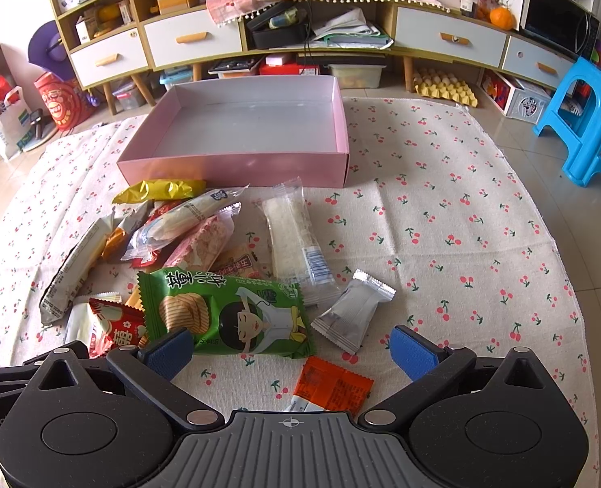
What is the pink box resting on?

The patterned tablecloth

the depth at the point at column 363, row 159? Report lengths in inches. Return JSON.

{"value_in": 13.2}

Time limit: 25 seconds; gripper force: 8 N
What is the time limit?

25 seconds

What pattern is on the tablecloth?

Small red cherries

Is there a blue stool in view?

Yes, there is a blue stool at the right.

